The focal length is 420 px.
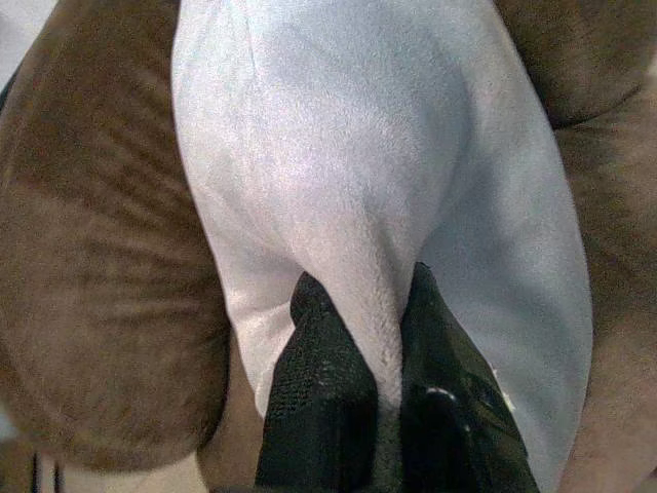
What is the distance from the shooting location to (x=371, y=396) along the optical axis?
0.061 m

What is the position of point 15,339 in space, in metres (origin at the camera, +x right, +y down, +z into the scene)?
(-0.388, 0.114, 0.509)

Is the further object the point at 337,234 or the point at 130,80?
the point at 130,80

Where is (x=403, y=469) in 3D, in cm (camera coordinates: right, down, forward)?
(1.1, 3.3, 6.2)

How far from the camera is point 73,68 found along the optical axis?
0.510m

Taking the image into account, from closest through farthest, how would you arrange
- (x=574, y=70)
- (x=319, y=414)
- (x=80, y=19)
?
(x=319, y=414) → (x=574, y=70) → (x=80, y=19)

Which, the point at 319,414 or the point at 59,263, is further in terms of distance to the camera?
the point at 59,263

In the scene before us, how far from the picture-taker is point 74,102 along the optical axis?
20.38 inches

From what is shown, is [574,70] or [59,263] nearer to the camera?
[574,70]

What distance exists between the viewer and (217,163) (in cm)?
9.6

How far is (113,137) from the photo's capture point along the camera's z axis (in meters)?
0.532

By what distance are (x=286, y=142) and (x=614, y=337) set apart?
0.414 meters

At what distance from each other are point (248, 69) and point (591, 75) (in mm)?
436

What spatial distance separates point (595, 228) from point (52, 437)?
0.661 meters

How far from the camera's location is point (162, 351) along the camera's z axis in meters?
0.576

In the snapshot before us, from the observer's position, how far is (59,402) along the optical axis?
50.2cm

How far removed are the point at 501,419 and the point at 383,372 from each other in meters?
0.018

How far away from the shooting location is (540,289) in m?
0.123

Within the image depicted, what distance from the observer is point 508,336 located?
114mm

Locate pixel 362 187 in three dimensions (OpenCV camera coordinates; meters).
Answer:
(0.005, -0.010, 0.068)

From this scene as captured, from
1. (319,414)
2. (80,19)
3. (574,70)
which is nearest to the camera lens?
(319,414)

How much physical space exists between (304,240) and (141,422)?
22.38 inches

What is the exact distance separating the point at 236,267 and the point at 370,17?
0.081m
